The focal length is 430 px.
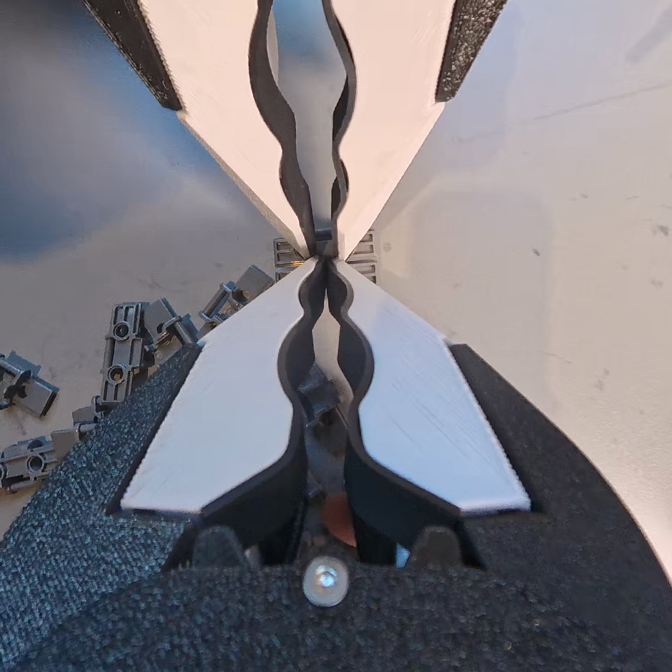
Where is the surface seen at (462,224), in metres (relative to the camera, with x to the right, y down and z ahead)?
(0.047, -0.042, 0.156)

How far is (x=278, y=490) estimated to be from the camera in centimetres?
7.2

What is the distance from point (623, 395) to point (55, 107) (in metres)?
0.250

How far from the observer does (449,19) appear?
0.080m

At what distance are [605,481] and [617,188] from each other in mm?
125

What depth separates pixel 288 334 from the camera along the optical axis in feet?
0.321

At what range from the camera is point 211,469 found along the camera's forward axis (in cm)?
7.0

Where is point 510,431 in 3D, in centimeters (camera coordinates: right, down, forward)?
(3.1, 1.6, 7.7)

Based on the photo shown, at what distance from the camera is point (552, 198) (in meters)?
0.153

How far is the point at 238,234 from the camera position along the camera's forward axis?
6.48 inches

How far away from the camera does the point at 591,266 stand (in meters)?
0.150

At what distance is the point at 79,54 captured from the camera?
0.577ft

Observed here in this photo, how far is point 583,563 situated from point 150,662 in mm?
54

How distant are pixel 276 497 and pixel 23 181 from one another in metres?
0.185

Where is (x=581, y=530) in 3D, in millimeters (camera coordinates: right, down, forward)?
(35, 27, 64)

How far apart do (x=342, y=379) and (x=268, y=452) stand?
0.284 feet

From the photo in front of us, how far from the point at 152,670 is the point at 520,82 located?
0.192 m

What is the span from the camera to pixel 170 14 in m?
0.079
